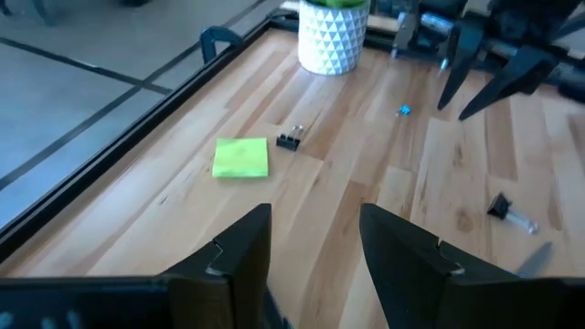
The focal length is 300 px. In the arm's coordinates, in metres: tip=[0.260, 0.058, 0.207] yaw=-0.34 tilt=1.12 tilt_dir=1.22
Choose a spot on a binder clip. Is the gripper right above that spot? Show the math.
Binder clip: at (287, 141)
Spot straight below the gripper: below the picture
Offset right in the picture ≈ -0.019 m
Offset up in the picture ≈ 0.281 m
Picture right, in the arm's axes = (cos(yaw), sin(yaw)) = (cos(-0.34), sin(-0.34)) = (0.943, -0.333)
Picture up, in the arm's axes = (-sin(yaw), cos(yaw)) = (0.333, 0.943)
Move = offset right × picture right + offset up × picture up = -0.019 × (0.943, -0.333) + 0.281 × (0.333, 0.943) = (0.076, 0.271) m
Goal = tip + move = (0.260, 0.058) + (0.076, 0.271) = (0.336, 0.329) m
Length of the move = √(0.076² + 0.271²) = 0.281 m
Lined up (within 0.02 m)? 0.281 ≥ 0.02, so no
